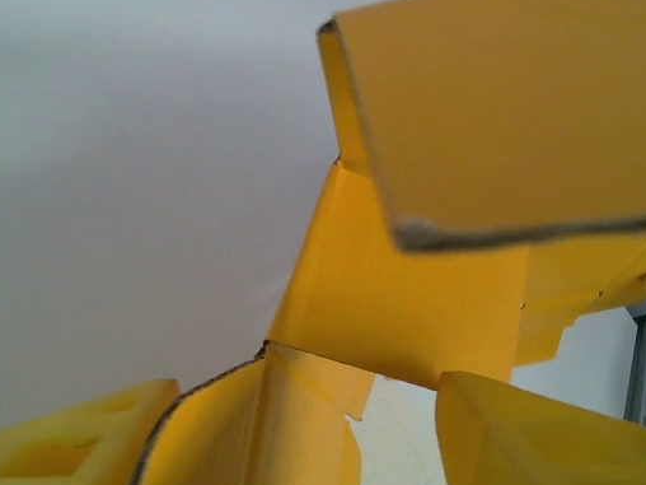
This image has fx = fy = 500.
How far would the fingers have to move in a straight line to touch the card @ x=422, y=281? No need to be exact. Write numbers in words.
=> Three centimetres
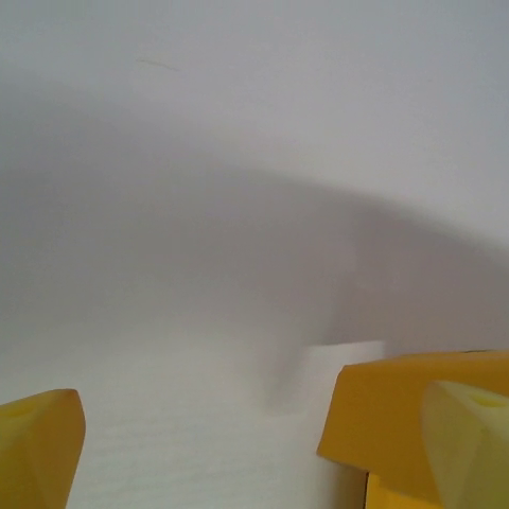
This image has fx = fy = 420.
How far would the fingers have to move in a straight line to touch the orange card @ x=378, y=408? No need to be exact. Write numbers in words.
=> Ten centimetres
